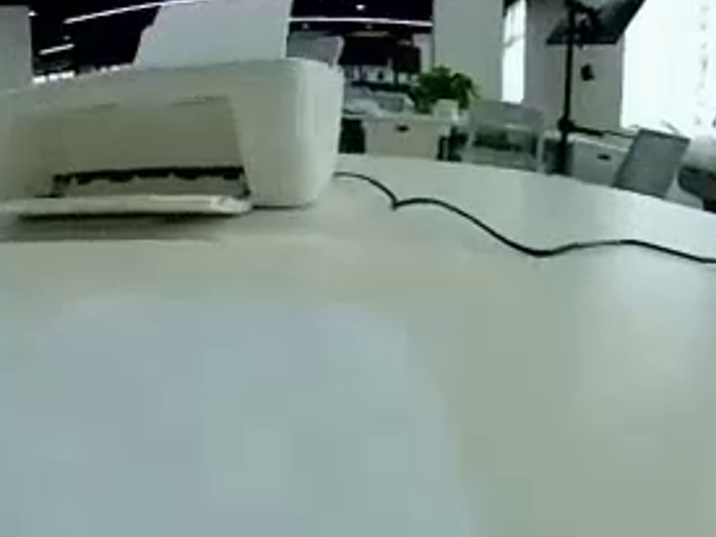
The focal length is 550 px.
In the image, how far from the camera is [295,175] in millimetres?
513

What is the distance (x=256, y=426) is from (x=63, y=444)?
0.071 metres

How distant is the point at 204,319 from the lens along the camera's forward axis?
0.276 meters

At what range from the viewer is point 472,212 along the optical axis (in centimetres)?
57.7

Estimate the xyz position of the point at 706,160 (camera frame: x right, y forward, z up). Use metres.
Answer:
(1.589, 2.120, 0.586)

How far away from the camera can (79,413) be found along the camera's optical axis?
0.186 meters

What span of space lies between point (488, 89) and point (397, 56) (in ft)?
4.117

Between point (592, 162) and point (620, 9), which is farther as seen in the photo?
point (592, 162)

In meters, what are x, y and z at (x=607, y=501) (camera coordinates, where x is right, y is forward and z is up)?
(0.086, 0.158, -0.072)

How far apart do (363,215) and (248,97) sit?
0.154m

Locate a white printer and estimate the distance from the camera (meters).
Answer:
(141, 131), 0.512 meters

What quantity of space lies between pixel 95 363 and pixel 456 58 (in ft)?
18.722

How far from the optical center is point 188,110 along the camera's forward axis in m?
0.487

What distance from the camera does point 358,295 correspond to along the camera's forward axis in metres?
0.317

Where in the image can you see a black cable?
[623,241]

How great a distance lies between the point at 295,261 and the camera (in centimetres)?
37.2

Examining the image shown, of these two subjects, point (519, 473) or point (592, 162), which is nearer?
point (519, 473)

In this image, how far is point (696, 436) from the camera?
7.82 inches

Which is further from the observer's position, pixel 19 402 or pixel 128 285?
pixel 128 285
